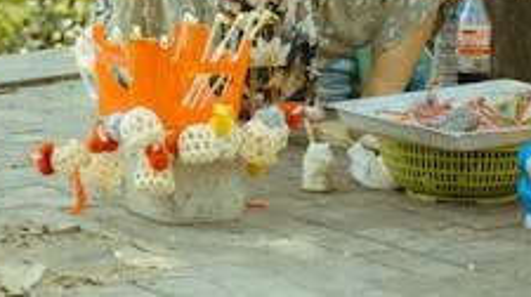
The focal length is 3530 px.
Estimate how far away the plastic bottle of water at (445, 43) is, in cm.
799.6
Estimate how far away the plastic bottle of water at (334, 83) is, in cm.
812.0
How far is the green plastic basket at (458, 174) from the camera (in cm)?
687.2
